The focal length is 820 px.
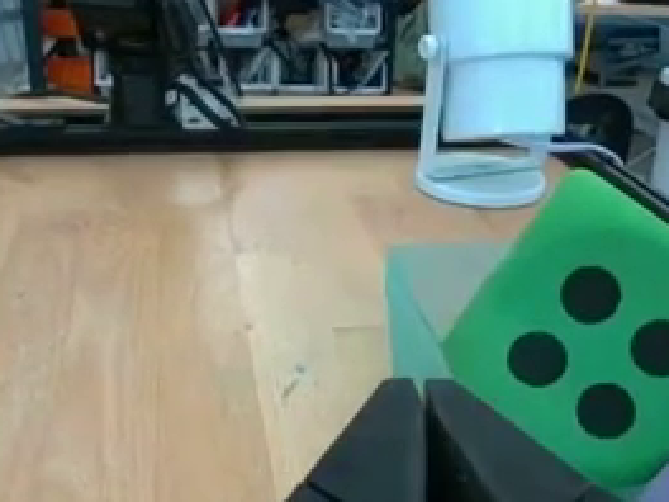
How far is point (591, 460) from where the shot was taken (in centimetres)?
25.1

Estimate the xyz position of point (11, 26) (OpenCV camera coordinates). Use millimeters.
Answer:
(-961, -665, 2464)

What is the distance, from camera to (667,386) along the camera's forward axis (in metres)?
0.24

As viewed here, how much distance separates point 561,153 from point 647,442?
464 millimetres

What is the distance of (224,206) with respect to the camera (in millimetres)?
594

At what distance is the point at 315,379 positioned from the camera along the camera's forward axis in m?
0.40

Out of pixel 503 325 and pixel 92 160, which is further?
pixel 92 160

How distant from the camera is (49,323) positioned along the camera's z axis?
17.12 inches

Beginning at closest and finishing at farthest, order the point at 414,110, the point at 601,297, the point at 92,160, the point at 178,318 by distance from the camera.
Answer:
the point at 601,297 → the point at 178,318 → the point at 92,160 → the point at 414,110

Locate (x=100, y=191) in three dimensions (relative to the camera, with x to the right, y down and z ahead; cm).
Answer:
(-17.3, -4.3, 60.9)

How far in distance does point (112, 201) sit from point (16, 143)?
0.13 m

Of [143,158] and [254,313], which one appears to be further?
[143,158]

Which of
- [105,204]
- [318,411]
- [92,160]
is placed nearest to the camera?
[318,411]

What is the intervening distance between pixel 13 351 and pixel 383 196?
0.30 metres

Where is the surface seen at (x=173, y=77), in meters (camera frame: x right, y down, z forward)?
(-0.134, -0.144, 0.692)

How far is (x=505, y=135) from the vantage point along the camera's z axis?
0.58m

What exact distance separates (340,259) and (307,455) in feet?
0.64

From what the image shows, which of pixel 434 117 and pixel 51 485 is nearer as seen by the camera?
pixel 51 485

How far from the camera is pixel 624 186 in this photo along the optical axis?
2.040ft

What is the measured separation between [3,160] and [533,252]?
20.85 inches

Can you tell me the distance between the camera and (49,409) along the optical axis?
14.48 inches

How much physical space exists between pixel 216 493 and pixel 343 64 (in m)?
1.98

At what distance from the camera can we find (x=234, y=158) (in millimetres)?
688
